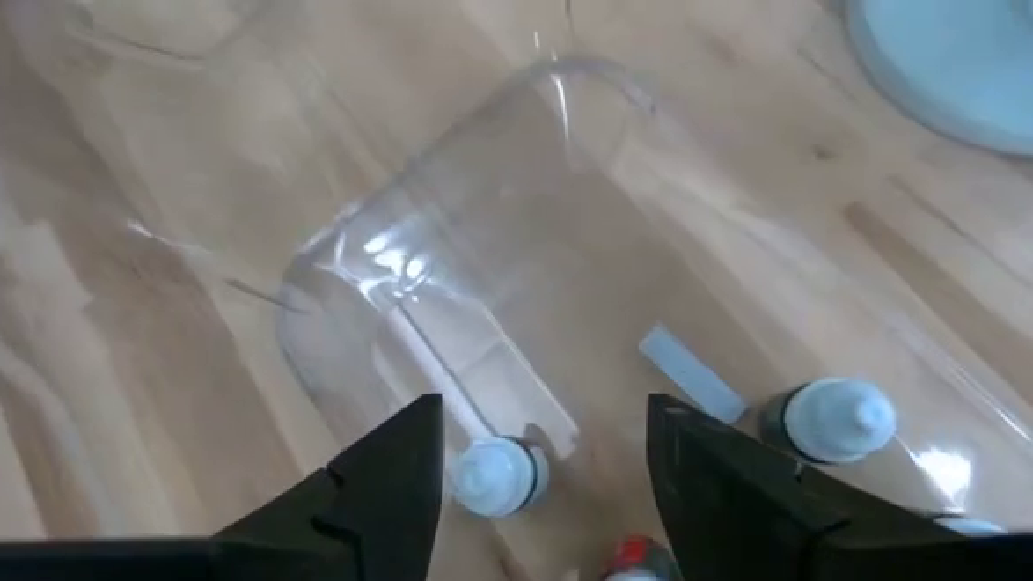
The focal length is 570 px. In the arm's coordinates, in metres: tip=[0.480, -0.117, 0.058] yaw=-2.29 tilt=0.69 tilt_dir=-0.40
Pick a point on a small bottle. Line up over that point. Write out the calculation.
Small bottle: pixel (497, 476)
Spot straight below the gripper: (586, 441)
Error right in the picture ~ -0.014 m
Error up in the picture ~ -0.011 m
Picture right, in the arm's axes = (cos(yaw), sin(yaw)) = (cos(-2.29), sin(-2.29)) = (-0.659, -0.752)
Picture up, in the arm's axes = (-sin(yaw), cos(yaw)) = (0.752, -0.659)
Move = error right * picture right + error up * picture up = -0.014 * (-0.659, -0.752) + (-0.011) * (0.752, -0.659) = (0.001, 0.018) m
Goal = tip + move = (0.480, -0.117) + (0.001, 0.018) = (0.481, -0.099) m
Length of the move = sqrt(0.001**2 + 0.018**2) = 0.018 m
Lined up to begin with (within 0.02 m)? 0.018 < 0.02, so yes
